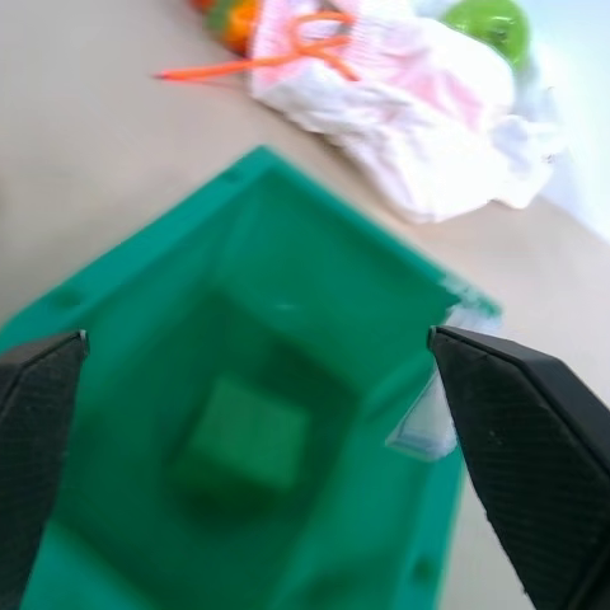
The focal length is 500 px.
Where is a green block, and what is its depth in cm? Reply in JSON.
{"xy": [238, 460], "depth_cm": 18.9}
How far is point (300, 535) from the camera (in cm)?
18.3
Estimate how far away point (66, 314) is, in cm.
12.4
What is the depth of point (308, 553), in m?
0.179
